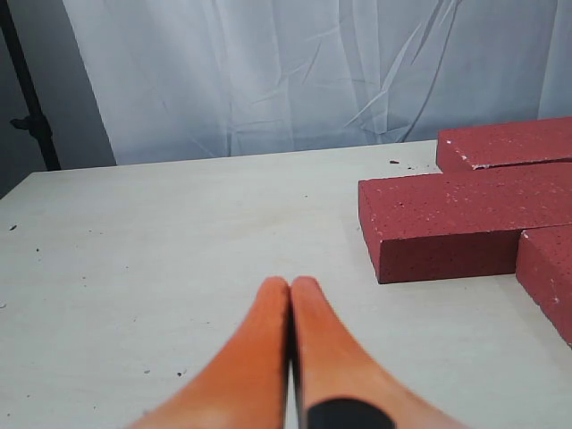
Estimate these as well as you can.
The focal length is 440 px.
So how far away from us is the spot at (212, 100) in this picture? About 703 mm.
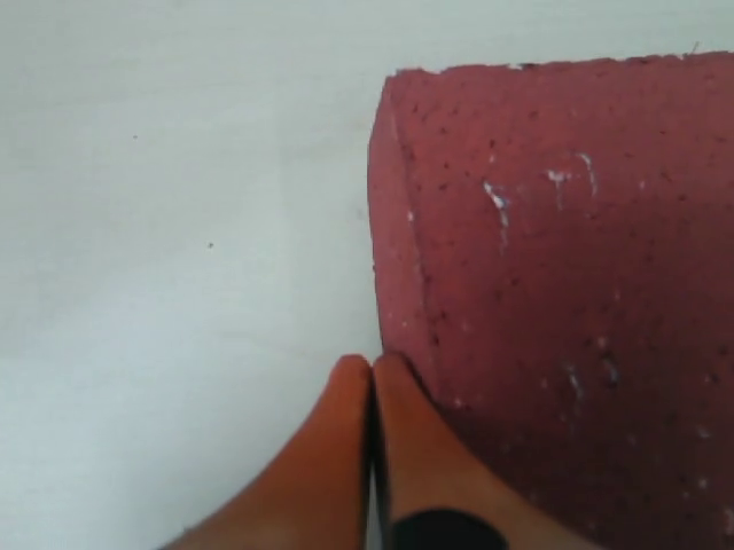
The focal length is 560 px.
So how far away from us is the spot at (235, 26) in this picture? About 170 mm.
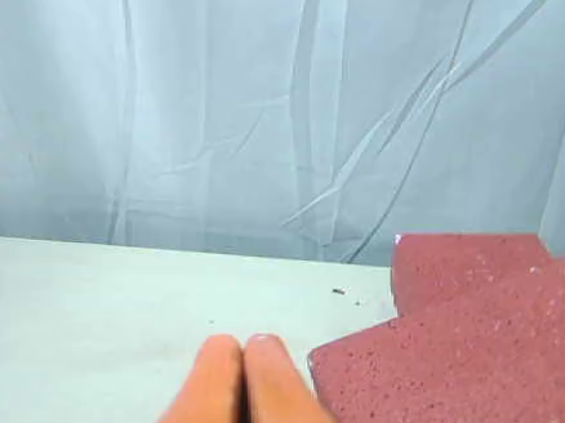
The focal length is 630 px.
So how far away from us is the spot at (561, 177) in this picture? About 775 mm.
